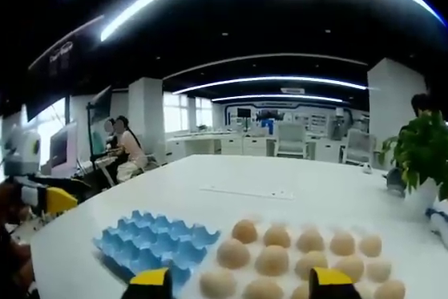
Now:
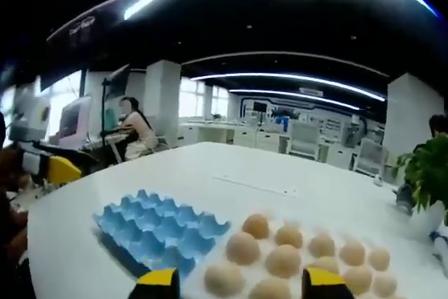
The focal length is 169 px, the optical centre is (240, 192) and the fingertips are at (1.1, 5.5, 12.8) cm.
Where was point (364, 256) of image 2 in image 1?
[354, 245]
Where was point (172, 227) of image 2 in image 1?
[167, 242]
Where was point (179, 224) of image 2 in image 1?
[172, 239]
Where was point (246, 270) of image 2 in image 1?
[237, 273]
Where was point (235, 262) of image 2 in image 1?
[227, 267]
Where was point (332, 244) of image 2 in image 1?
[321, 238]
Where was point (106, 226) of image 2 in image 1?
[106, 248]
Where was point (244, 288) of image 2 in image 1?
[236, 290]
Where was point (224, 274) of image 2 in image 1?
[217, 279]
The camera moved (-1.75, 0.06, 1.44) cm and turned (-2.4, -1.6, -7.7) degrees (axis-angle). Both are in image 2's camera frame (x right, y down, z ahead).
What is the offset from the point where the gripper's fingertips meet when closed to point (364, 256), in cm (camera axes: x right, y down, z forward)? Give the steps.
Same point in image 1: (354, 245)
Lens distortion: too large to triangulate
Depth ≈ 18.5 cm
Right of the camera ≈ 18.1 cm
Down from the camera ≈ 9.4 cm
Offset = (right, down, depth) - fingertips = (18.1, 9.4, 18.5) - (1.1, 5.5, 12.8) = (17.0, 3.9, 5.7) cm
Between the fingers? no
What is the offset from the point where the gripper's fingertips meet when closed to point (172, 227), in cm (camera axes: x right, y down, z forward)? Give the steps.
Same point in image 1: (167, 242)
Lens distortion: too large to triangulate
Depth ≈ 24.5 cm
Right of the camera ≈ -10.7 cm
Down from the camera ≈ 5.4 cm
Offset = (right, down, depth) - fingertips = (-10.7, 5.4, 24.5) - (1.1, 5.5, 12.8) = (-11.8, -0.1, 11.7) cm
Between the fingers? no
